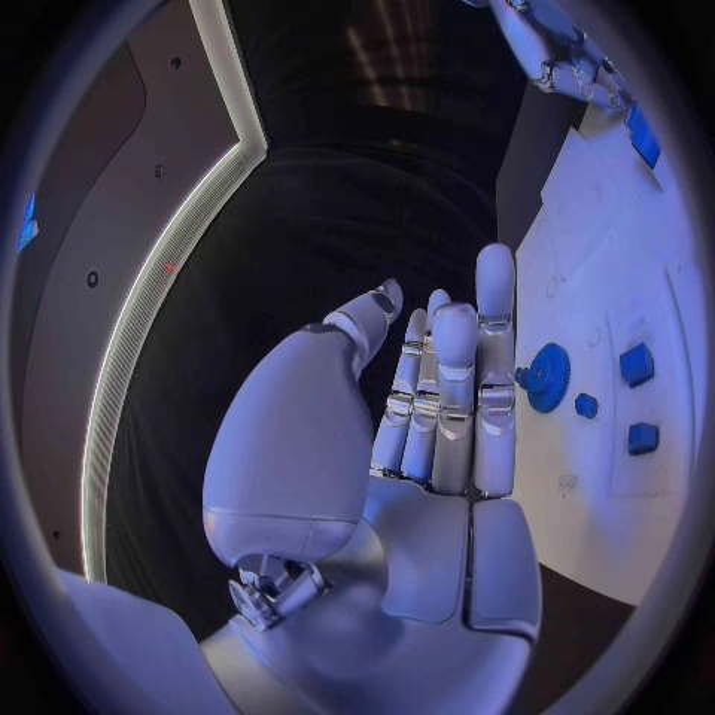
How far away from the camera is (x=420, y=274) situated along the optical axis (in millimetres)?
680

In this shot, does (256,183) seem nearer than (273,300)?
No

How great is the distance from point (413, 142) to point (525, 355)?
114.4 centimetres

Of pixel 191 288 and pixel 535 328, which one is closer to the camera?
pixel 535 328

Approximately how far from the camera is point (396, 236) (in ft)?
2.410

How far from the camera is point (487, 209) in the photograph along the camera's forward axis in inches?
30.01

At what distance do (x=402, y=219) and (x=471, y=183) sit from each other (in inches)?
18.82

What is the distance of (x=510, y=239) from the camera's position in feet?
1.379

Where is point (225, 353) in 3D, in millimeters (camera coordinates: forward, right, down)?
(670, -510, -17)

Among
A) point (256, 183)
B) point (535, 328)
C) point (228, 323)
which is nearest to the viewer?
point (535, 328)

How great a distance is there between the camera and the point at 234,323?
699mm

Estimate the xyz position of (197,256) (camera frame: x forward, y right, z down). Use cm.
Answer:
(85.3, -90.3, -45.6)

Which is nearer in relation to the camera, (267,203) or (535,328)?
(535,328)

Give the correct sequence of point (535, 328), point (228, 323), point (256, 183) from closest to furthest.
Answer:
1. point (535, 328)
2. point (228, 323)
3. point (256, 183)

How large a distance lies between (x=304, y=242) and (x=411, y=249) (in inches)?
17.05

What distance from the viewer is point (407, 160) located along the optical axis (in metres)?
0.872

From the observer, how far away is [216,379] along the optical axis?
0.647 m

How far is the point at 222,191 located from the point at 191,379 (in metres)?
0.959

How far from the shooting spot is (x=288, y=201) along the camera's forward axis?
859 millimetres

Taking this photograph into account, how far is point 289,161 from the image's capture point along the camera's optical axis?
0.984 metres

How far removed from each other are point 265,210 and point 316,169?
13.43 inches

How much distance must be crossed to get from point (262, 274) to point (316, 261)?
23.2 centimetres

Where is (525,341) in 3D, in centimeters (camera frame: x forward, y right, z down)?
(24.7, 25.1, -2.2)
